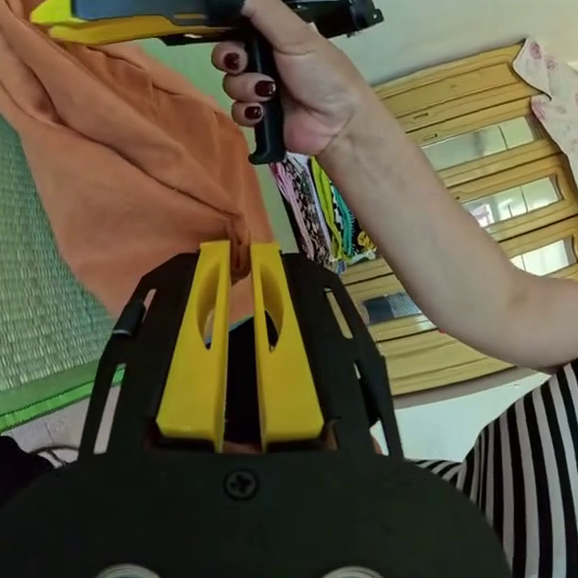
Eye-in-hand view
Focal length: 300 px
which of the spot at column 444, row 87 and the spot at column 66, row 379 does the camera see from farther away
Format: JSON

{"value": "spot at column 444, row 87"}

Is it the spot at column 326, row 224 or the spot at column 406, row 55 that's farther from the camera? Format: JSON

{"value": "spot at column 406, row 55"}

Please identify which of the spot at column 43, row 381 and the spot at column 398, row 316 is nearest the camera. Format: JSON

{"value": "spot at column 43, row 381"}

